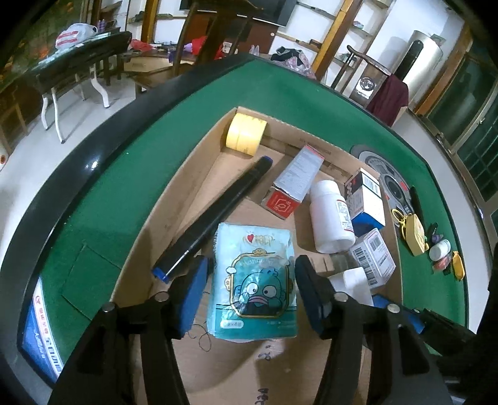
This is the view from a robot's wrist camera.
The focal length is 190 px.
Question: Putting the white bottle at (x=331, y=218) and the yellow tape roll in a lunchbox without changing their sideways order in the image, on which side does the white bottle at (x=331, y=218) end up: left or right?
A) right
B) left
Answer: A) right

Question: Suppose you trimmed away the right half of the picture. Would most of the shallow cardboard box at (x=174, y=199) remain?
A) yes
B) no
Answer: A) yes

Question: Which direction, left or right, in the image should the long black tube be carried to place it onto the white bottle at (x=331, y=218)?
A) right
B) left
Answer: A) right

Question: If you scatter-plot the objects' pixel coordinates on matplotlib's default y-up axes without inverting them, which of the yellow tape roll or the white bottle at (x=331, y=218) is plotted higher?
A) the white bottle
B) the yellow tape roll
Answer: A) the white bottle

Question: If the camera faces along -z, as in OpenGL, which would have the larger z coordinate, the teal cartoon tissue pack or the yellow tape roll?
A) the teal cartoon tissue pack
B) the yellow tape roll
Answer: A) the teal cartoon tissue pack

